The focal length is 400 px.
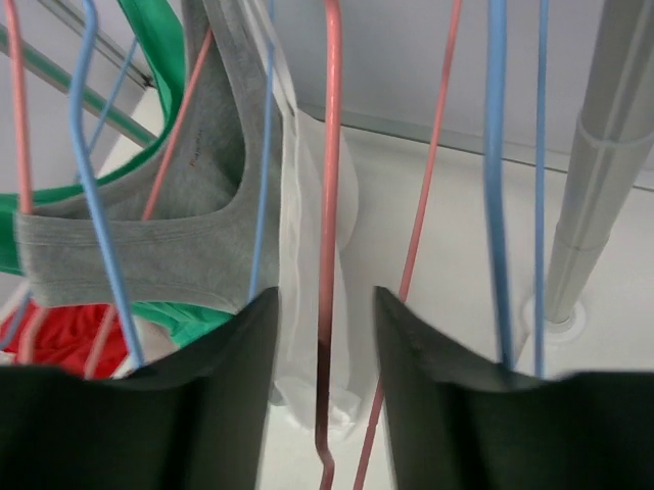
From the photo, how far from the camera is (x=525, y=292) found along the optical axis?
1.409 feet

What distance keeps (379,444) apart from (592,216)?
1.199 ft

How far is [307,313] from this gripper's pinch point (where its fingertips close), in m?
0.141

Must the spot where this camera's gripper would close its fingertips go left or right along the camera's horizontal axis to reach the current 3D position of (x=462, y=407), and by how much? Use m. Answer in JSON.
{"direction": "right", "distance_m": 0.017}

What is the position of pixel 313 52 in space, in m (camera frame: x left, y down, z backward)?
(0.019, -0.249, -0.498)

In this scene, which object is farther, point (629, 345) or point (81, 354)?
point (81, 354)

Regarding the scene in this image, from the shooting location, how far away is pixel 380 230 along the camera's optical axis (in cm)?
52.1

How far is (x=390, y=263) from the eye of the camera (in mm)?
501

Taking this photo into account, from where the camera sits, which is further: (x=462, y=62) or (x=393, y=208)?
(x=393, y=208)

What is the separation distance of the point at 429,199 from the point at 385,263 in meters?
0.100

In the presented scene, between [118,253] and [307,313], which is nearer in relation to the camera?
[118,253]

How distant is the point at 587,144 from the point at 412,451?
0.351 ft

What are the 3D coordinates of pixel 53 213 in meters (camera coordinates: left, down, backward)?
(0.145, -0.019, -0.208)

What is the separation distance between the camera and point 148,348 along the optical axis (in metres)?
0.504

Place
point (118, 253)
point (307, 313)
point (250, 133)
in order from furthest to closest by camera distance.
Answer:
point (250, 133)
point (307, 313)
point (118, 253)

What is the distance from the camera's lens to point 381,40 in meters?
0.431

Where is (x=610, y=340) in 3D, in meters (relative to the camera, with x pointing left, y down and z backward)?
(-0.279, 0.089, -0.390)

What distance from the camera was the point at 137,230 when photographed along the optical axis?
0.795 ft

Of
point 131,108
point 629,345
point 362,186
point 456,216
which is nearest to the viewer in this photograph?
point 629,345

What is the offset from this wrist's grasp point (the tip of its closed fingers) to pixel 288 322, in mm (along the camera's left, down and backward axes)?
(26, 32, -129)

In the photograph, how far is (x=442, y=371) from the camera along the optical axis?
7.3cm

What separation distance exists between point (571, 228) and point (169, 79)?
356mm

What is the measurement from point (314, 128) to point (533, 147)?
0.294 meters

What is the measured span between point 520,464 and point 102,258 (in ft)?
0.769

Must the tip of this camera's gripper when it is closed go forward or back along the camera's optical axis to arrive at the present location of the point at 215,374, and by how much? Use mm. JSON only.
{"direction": "back", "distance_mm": 78}

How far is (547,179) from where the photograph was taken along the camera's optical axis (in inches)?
18.12

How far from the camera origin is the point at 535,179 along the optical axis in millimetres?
461
